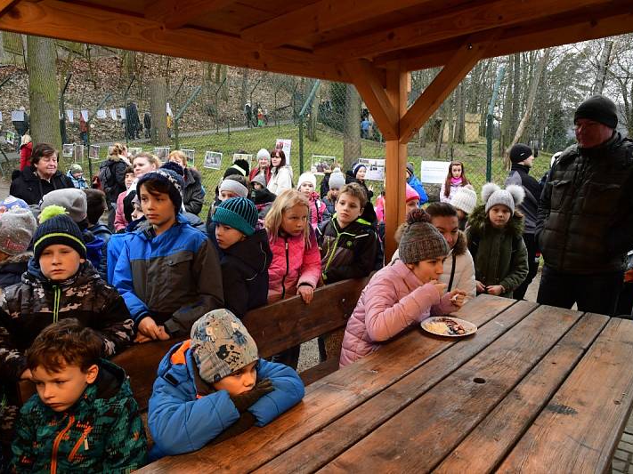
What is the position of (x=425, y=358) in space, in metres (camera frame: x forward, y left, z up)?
(2.35, -0.54, -0.61)

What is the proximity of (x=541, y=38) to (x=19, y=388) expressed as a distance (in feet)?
14.2

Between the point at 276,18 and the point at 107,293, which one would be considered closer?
the point at 107,293

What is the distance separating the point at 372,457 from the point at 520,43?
12.5 ft

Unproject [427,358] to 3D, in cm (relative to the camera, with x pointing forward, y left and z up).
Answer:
(235, -55, -61)

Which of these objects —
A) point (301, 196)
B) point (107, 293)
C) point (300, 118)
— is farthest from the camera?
point (300, 118)

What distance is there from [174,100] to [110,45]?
70.5 feet

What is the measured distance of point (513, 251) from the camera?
167 inches

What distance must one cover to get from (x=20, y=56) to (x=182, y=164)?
23.8m

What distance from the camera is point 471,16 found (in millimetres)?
3433

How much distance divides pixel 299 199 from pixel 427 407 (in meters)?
1.85

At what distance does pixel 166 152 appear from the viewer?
37.0 ft

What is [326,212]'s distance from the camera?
702 cm

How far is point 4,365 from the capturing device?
1944 millimetres

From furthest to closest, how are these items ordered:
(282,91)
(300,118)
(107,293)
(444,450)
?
1. (282,91)
2. (300,118)
3. (107,293)
4. (444,450)

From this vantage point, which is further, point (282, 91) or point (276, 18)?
point (282, 91)

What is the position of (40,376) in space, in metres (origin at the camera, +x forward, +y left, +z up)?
(1.72, 1.04, -0.53)

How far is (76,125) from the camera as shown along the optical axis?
19.5 meters

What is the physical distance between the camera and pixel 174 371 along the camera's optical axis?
1794mm

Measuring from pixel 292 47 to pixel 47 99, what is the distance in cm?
862

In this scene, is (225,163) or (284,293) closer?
(284,293)

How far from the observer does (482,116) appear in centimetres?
1742

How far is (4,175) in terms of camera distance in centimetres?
1388
